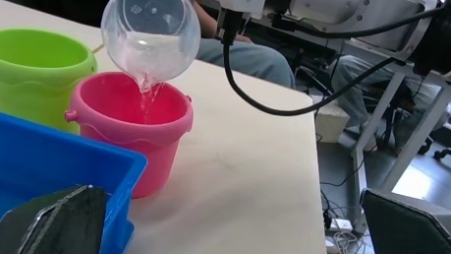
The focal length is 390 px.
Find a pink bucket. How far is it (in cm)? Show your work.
Position in the image: (105, 104)
Edge pixels: (96, 74), (173, 161)
Apparent span = √((173 - 96)² + (161 - 74)²) = 116 px
True span ≈ 10.3 cm
Depth = focal length · true span / apparent span = 390 · 10.3 / 116 = 34.6 cm
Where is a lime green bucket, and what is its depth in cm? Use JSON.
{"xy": [21, 77], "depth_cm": 33.4}
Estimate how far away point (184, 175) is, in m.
0.408
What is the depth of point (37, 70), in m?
0.335
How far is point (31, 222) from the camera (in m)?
0.070
